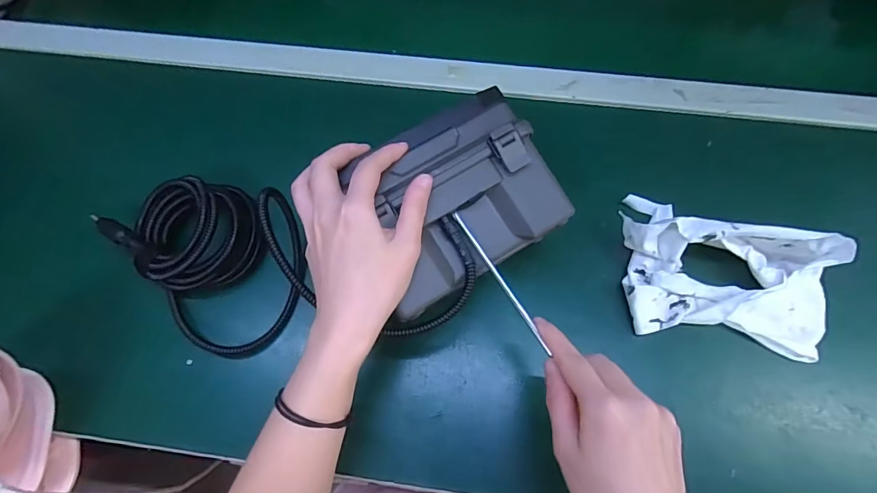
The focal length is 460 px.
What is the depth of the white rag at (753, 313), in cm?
41.2
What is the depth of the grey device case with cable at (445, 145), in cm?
39.4
